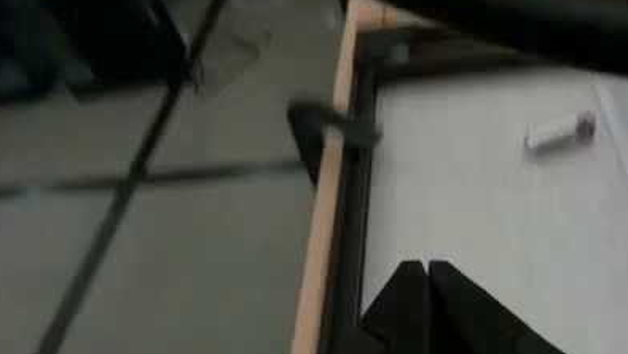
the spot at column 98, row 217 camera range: 1.76 m.
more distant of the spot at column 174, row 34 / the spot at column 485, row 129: The spot at column 174, row 34.
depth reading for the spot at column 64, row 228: 1.76 m.
